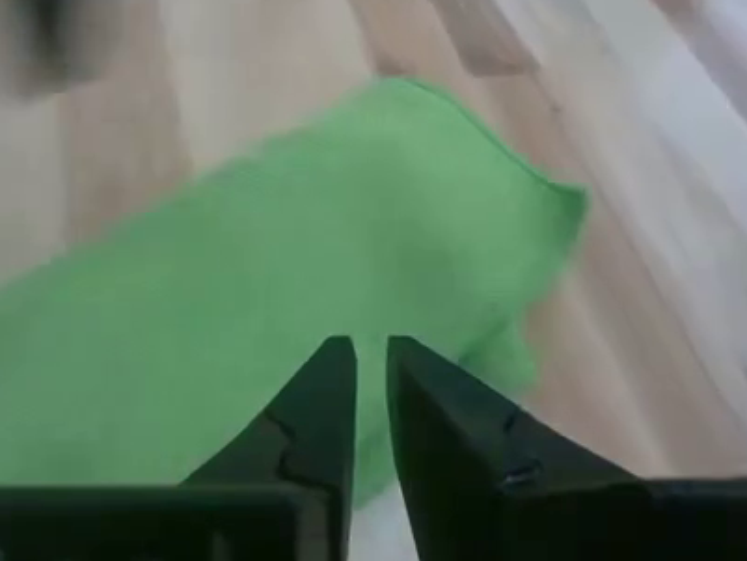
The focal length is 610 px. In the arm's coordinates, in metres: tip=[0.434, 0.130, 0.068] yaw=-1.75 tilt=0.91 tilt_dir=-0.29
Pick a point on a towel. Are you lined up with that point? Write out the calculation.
Towel: pixel (377, 230)
Going straight down, the gripper lands at: (303, 458)
Offset right in the image ~ 0.025 m
Offset up in the image ~ 0.080 m
Image right, in the arm's axes = (cos(yaw), sin(yaw)) = (cos(-1.75), sin(-1.75)) = (-0.178, -0.984)
Image up, in the arm's axes = (-sin(yaw), cos(yaw)) = (0.984, -0.178)
Move = offset right * image right + offset up * image up = 0.025 * (-0.178, -0.984) + 0.080 * (0.984, -0.178) = (0.074, -0.039) m
New position = tip + move = (0.434, 0.130) + (0.074, -0.039) = (0.508, 0.091) m
Distance to move = sqrt(0.074**2 + (-0.039)**2) = 0.084 m
Lined up (within 0.02 m)? 0.084 >= 0.02, so no
